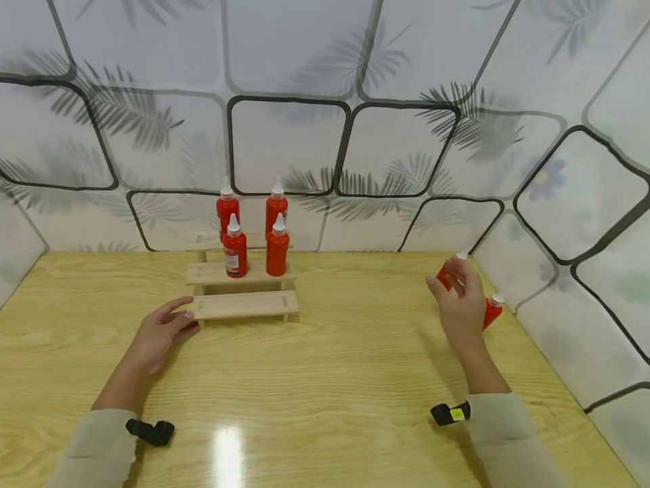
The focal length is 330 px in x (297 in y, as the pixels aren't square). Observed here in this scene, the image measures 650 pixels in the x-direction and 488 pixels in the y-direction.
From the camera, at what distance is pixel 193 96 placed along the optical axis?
45.4 centimetres

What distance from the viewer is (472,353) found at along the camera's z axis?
18.54 inches

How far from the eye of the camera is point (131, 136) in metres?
0.483

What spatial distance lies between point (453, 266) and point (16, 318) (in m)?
0.745

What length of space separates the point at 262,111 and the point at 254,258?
280mm

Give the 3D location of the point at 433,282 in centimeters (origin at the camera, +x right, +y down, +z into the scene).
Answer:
(16.8, 6.7, 52.4)

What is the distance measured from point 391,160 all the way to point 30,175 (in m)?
0.623

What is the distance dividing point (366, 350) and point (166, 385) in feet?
1.106

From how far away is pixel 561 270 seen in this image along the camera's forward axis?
593 millimetres

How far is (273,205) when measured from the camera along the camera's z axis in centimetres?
55.0

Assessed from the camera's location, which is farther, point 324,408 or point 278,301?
point 278,301

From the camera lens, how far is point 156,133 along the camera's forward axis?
0.488m

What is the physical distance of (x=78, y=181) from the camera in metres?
0.521

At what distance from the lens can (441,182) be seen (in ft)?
2.198

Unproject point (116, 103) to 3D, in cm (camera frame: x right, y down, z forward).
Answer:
(-30.0, -22.4, 44.4)

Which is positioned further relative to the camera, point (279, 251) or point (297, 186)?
point (297, 186)

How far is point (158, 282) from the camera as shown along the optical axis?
63.4 centimetres

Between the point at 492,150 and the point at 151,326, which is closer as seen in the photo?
the point at 151,326

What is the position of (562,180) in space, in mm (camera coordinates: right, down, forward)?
(407, -121, 598)

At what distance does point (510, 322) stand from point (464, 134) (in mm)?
421

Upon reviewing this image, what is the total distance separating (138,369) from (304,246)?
1.379ft
